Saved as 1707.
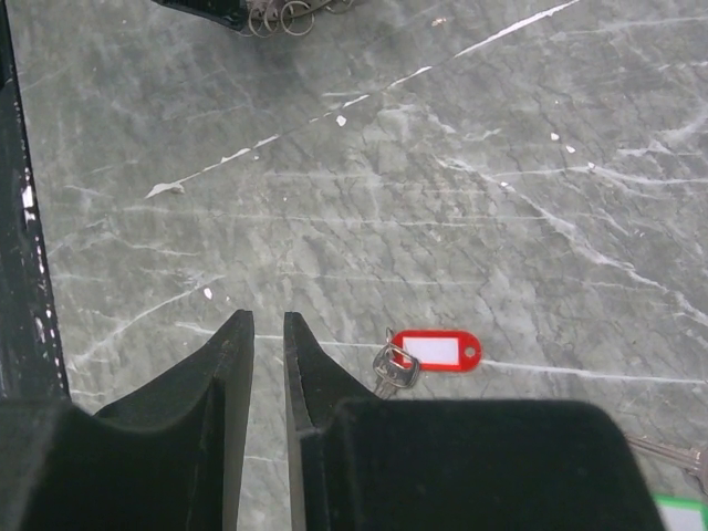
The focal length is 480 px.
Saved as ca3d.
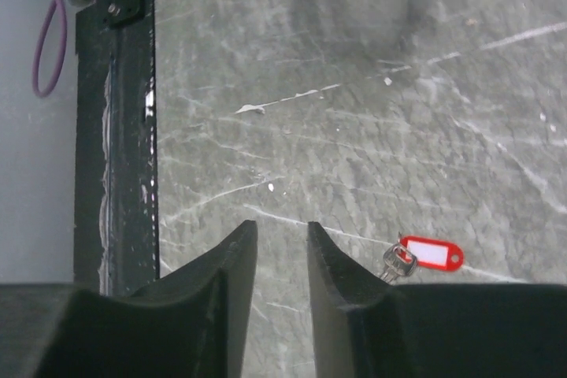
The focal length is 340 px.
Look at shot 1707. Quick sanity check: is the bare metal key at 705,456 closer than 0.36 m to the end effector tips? Yes.
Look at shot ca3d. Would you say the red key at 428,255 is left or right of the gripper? Right for the red key at 428,255.
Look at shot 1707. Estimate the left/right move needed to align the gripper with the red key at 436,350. Close to 0.09 m to the right.
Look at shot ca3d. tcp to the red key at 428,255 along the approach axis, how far 0.05 m in the pointing direction.
